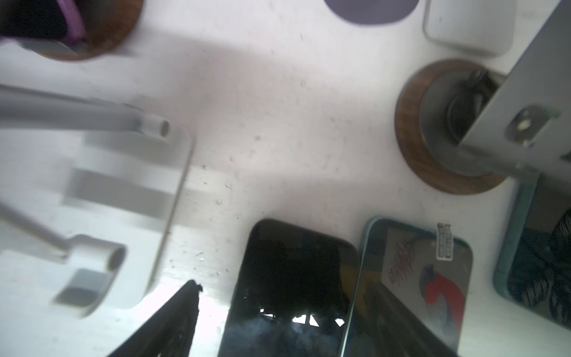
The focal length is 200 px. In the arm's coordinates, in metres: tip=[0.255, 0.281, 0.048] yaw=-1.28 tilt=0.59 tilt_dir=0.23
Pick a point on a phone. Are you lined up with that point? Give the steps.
Phone: pixel (290, 309)
Spot straight below the gripper: (282, 268)
Error right in the image ≈ 0.005 m
Error up in the image ≈ -0.022 m
Image right, in the arm's axes = (cos(yaw), sin(yaw)) = (cos(-1.28), sin(-1.28)) = (0.287, -0.958)
Image up, in the arm's axes = (-sin(yaw), cos(yaw)) = (0.958, 0.287)
Move = error right · image right + error up · image up = 0.005 · (0.287, -0.958) + (-0.022) · (0.958, 0.287) = (-0.020, -0.011) m
New position = tip + move = (0.255, 0.281) + (-0.020, -0.011) = (0.235, 0.270) m
Distance to move = √((-0.020)² + (-0.011)²) = 0.023 m
Lined up (within 0.02 m)? 0.023 ≥ 0.02, so no
